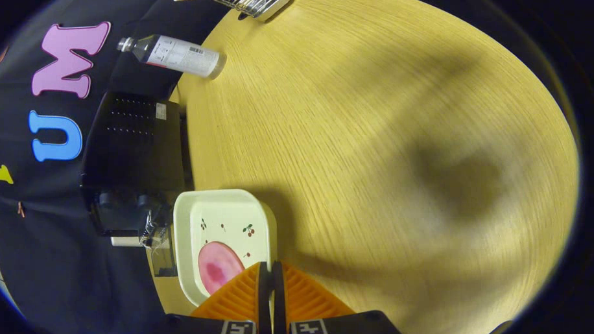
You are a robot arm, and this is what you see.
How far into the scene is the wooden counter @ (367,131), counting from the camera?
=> 5.6 in.
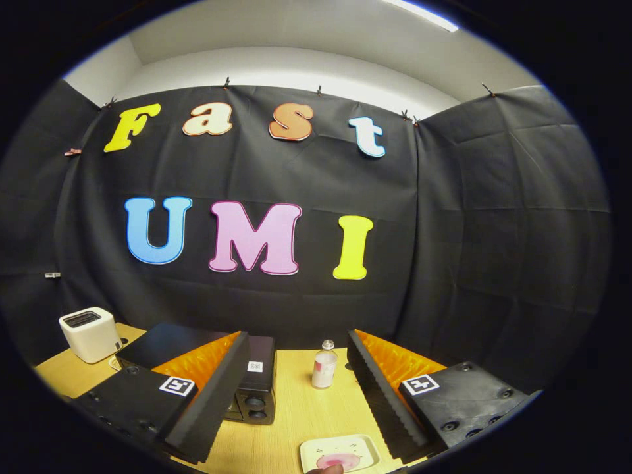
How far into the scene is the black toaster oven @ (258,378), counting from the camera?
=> 12.0 in.
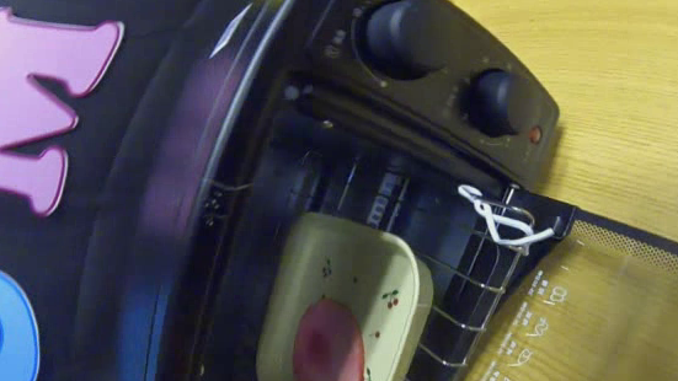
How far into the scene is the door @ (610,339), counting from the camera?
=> 6.2 in.
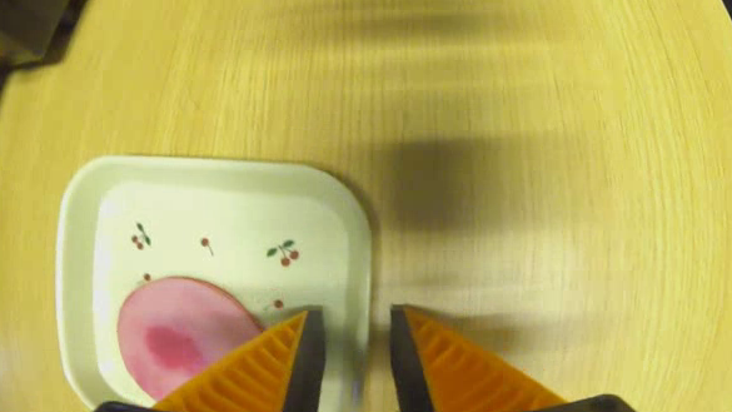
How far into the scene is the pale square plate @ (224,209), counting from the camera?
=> 6.6 in.
